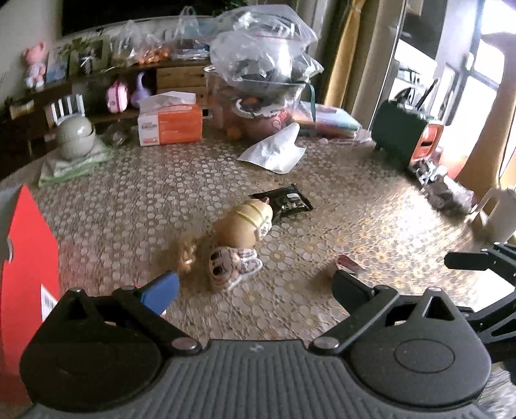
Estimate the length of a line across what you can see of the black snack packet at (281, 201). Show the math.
Real size ≈ 4.2 cm
Endpoints: (276, 188), (287, 216)
Size in the image = √((287 − 276)² + (216 − 188)²) = 30 px
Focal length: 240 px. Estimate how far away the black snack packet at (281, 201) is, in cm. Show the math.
Depth = focal length × real size ÷ size in the image = 240 × 4.2 ÷ 30 = 33.6 cm
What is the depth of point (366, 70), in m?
1.310
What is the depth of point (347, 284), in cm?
11.0
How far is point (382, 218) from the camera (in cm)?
37.5
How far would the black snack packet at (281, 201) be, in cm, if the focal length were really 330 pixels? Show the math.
Depth = focal length × real size ÷ size in the image = 330 × 4.2 ÷ 30 = 46.2 cm
